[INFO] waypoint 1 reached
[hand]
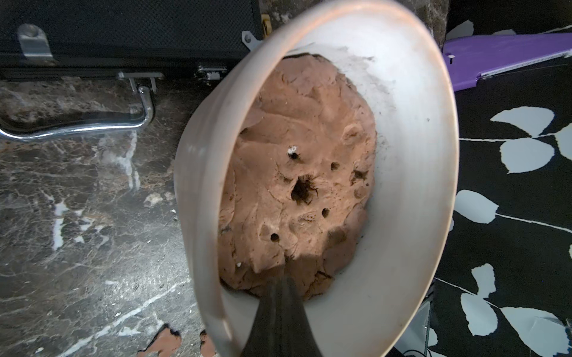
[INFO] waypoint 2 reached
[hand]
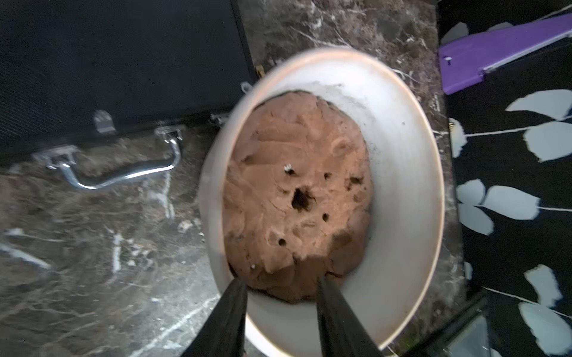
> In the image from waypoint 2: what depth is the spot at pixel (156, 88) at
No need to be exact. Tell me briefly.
I'd estimate 19 cm.
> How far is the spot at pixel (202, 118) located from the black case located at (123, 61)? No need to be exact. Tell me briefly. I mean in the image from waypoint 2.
Roughly 8 cm in a straight line.
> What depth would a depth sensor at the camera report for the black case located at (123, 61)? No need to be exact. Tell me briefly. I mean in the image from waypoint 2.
Approximately 18 cm.
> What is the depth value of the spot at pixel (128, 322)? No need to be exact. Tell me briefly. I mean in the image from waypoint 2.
The camera is 22 cm from the spot at pixel (128, 322).
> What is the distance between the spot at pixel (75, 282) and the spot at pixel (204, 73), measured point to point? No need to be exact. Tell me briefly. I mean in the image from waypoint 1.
About 21 cm apart.
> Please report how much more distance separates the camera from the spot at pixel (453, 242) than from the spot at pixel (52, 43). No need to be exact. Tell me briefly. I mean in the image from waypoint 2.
34 cm.
